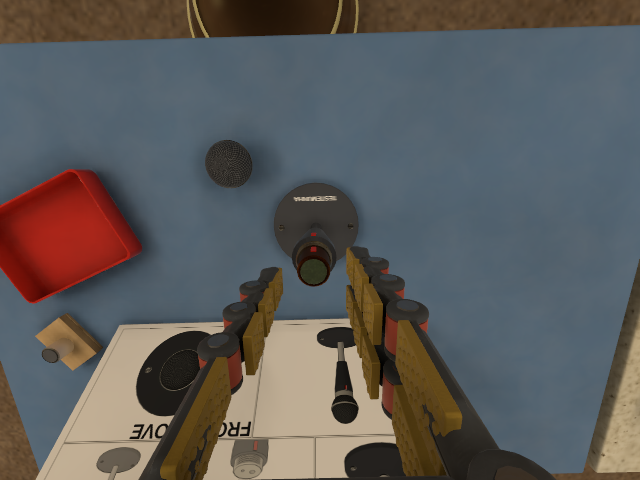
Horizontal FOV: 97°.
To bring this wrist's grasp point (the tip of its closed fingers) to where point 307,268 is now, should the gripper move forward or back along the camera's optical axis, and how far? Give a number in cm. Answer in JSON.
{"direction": "forward", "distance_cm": 3.3}

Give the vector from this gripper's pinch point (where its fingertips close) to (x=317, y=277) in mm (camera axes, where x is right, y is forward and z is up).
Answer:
(2, 35, 5)

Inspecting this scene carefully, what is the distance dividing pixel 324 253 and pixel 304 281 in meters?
0.027

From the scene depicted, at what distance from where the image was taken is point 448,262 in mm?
382

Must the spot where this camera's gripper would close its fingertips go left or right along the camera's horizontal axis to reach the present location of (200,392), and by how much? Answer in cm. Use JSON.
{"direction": "left", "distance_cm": 3.1}

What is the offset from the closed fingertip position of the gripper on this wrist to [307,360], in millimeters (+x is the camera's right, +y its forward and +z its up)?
(-12, 189, -121)

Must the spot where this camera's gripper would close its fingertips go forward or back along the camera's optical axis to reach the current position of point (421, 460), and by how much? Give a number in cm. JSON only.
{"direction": "back", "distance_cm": 9.1}

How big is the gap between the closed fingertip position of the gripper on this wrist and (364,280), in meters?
0.045

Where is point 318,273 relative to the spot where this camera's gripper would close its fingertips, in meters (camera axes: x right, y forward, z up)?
(0.002, 0.034, 0.007)

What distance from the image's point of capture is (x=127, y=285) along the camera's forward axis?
389 millimetres

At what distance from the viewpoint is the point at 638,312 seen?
0.404 metres

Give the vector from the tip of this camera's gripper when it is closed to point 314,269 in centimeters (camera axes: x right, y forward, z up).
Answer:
(0.0, 3.3, 1.0)

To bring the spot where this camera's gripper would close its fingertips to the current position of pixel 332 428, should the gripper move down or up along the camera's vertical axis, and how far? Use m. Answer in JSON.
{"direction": "down", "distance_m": 0.172}

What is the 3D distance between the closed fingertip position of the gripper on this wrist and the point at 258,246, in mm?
225

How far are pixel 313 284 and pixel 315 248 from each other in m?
0.028

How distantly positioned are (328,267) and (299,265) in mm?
21

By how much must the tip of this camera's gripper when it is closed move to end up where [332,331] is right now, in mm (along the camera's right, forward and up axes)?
(21, 217, -94)

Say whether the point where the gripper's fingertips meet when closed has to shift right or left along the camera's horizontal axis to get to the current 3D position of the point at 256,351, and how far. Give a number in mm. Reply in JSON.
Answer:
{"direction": "left", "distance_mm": 23}

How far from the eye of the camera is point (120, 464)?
285 mm

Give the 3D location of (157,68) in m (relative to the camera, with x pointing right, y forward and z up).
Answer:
(-0.188, 0.324, 0.198)
